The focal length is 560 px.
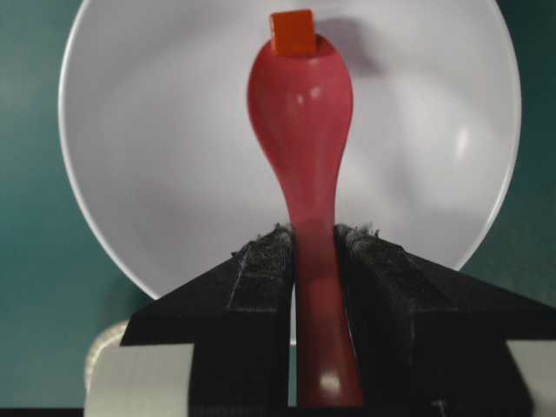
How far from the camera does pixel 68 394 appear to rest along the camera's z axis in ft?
0.988

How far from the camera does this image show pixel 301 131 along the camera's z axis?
169mm

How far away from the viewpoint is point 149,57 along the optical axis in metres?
0.216

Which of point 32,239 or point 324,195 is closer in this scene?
point 324,195

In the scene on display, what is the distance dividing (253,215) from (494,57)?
0.112 meters

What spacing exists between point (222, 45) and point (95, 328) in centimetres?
15.8

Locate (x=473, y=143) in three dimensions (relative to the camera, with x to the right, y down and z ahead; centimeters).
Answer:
(7.0, -2.6, 19.9)

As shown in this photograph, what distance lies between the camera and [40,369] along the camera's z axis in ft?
0.984

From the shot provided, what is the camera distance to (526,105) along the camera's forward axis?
24.1 centimetres

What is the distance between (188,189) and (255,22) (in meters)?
0.073

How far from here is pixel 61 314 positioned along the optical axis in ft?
0.954

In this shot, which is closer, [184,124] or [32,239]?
[184,124]

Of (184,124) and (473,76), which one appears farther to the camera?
(184,124)

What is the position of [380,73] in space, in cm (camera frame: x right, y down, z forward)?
(4.3, -5.8, 22.9)

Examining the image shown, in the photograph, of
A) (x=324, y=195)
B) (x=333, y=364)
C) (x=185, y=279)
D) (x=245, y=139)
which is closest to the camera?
(x=333, y=364)

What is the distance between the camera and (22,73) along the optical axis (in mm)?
264

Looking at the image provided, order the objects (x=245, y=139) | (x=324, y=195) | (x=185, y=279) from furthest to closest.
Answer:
(x=245, y=139)
(x=185, y=279)
(x=324, y=195)

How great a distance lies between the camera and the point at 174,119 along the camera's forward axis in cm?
23.2

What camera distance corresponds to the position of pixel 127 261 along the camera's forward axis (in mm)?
203

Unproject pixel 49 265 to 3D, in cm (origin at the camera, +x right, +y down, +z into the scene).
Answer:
(-11.4, 2.5, 28.5)

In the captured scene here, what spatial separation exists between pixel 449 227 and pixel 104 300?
0.576 ft

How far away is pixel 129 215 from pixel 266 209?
59 millimetres

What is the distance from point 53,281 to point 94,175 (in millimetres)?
108
